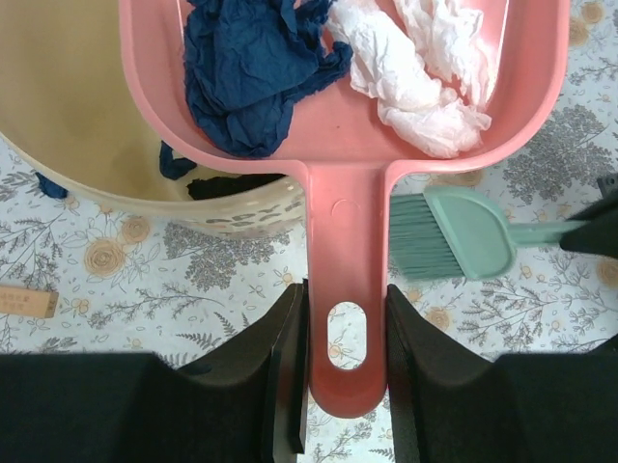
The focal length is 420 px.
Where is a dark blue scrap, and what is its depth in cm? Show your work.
Location: (259, 65)
Edge pixels: (185, 79), (337, 79)
Span in pixels = 337 − 185 = 152 px
Actual span ≈ 5.4 cm
Distance = focal length × actual span / span in pixels = 420 × 5.4 / 152 = 14.9 cm
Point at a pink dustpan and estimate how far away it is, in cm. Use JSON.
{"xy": [347, 203], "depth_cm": 12.9}
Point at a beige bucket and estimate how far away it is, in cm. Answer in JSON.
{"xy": [31, 47], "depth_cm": 24.3}
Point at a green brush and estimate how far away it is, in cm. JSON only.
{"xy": [455, 238], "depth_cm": 34.1}
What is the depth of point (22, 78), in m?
0.230
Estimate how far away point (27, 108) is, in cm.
22.5
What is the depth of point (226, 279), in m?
0.432
